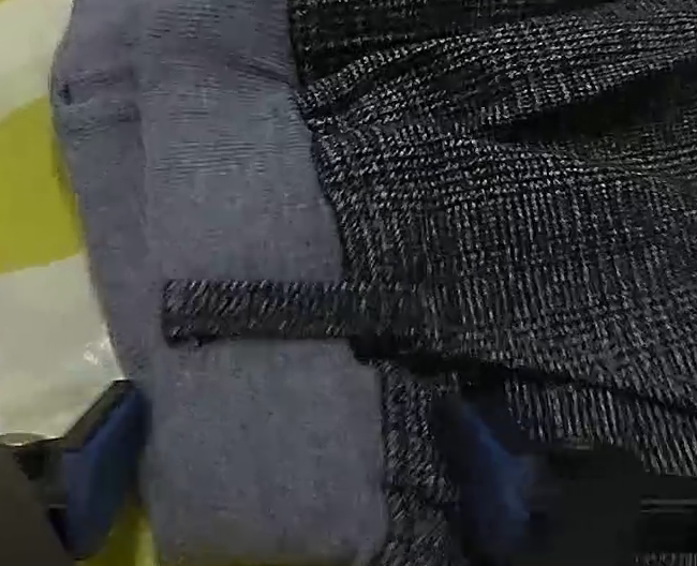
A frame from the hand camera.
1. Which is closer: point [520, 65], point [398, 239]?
point [398, 239]
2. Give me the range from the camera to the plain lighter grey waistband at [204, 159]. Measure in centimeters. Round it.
17
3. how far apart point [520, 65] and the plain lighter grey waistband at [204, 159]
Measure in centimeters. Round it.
8
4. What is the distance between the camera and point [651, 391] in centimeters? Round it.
15
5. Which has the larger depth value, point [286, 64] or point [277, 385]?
point [286, 64]
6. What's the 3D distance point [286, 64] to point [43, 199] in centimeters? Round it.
7
